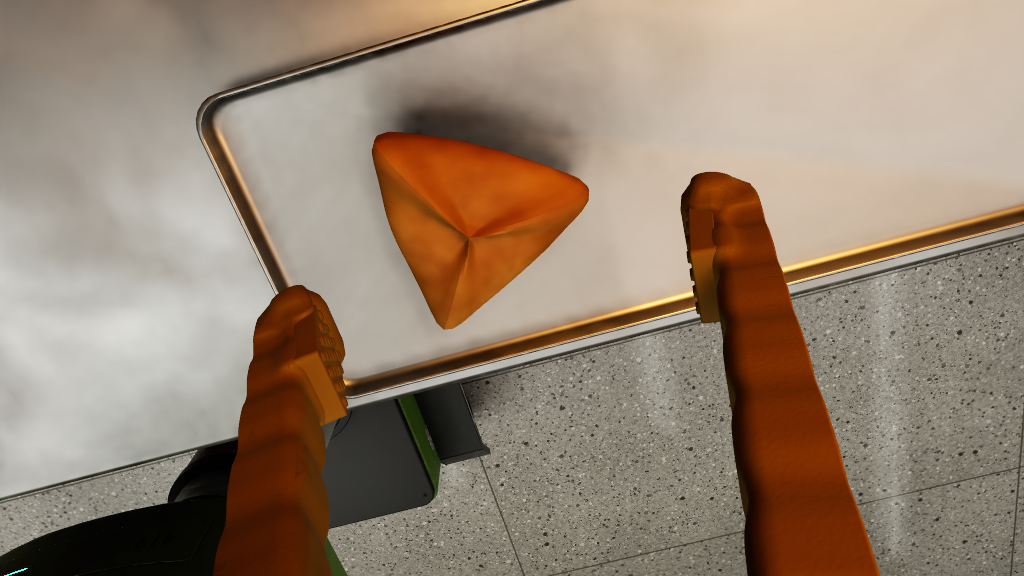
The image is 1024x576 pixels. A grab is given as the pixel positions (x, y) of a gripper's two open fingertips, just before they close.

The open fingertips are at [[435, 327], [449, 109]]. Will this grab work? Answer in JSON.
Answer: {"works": true}

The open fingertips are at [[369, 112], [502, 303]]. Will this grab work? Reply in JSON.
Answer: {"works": true}

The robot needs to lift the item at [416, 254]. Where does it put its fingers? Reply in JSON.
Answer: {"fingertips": [[430, 102], [502, 305]]}

